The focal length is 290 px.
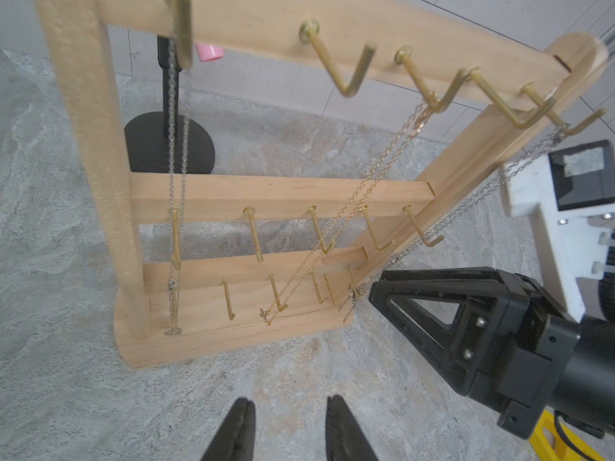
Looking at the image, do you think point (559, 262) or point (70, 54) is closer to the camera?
point (70, 54)

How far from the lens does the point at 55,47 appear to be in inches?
2.67

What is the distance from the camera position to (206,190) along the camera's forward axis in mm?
144

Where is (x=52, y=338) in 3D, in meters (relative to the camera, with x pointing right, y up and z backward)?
(-0.212, -0.084, -0.229)

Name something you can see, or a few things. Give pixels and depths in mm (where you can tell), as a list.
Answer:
- jewelry display stand [100, 145]: 93 mm
- necklace [474, 198]
- end hook [586, 121]
- gold chain [360, 198]

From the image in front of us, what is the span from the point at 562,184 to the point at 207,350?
28.7 cm

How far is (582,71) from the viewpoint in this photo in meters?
0.143

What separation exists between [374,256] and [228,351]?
162mm

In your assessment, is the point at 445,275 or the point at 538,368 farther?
the point at 445,275

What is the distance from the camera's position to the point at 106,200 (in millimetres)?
113

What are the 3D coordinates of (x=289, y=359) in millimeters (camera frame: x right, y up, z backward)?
(-20, -124, -296)

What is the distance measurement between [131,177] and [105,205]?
1.8cm

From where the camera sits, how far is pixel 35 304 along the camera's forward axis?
0.775 ft

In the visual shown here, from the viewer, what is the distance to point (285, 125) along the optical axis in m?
0.484

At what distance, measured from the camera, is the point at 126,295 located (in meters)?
0.177

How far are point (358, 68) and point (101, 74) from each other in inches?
2.73

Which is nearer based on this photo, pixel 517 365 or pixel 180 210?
pixel 180 210

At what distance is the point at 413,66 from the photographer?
107mm
